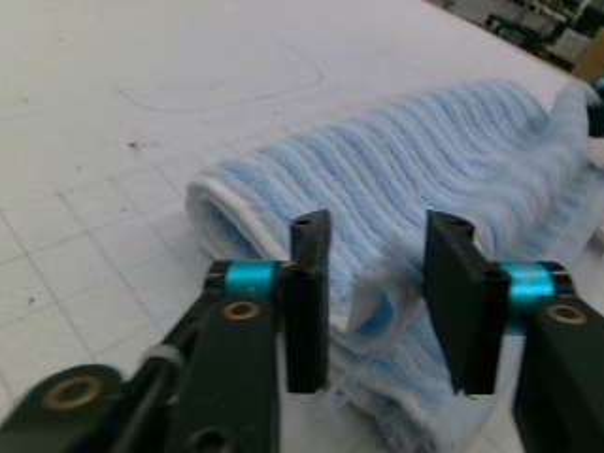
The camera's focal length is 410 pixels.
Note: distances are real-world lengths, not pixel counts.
> How long would a straight line from the point at (272, 329) to the point at (457, 170) be? Tell me briefly.
17.2 cm or so.
> How long would a straight line from the point at (397, 67) to the point at (406, 350) be? Tell me briefly.
30.3 cm or so.
> How long would a straight line from the point at (527, 55) to the point at (257, 236) be? Tell me briefly.
51.4 cm or so.
> How far away does the point at (527, 55) sit from the point where this was shot? Answer in a sentence.
It's about 48.9 cm away.
> Say which is more distant from the camera: the point at (457, 170) or the point at (272, 329). Tell me briefly.
The point at (457, 170).
> Guess how far the point at (406, 350) is from the lens. Tell me briefly.
11.2 cm or so.
> which one is more distant the point at (397, 67) or the point at (257, 236)
Answer in a sentence.
The point at (397, 67), it's more distant.
